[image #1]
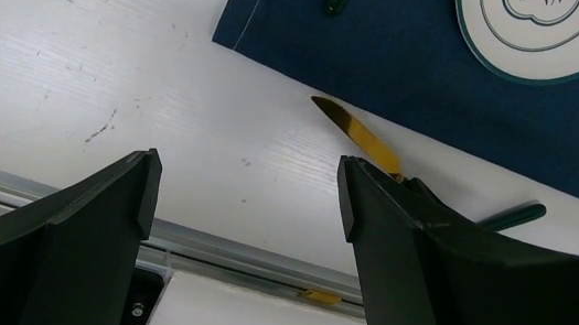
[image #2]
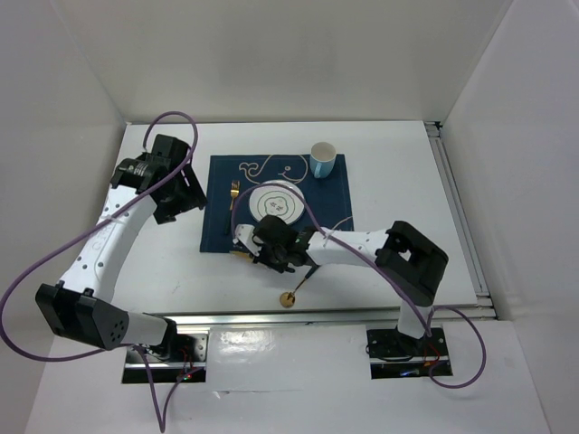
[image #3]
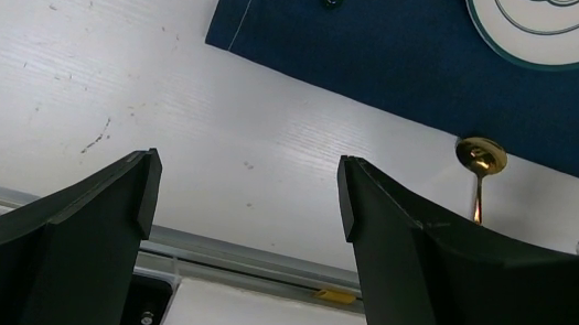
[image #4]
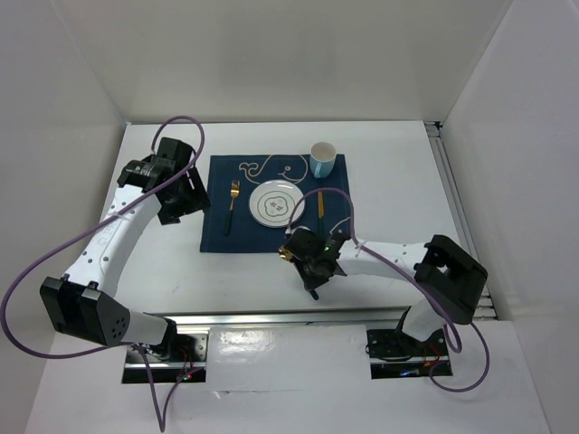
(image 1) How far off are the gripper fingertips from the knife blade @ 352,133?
Around 237 mm
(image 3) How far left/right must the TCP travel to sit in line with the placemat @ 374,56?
Right 90 mm
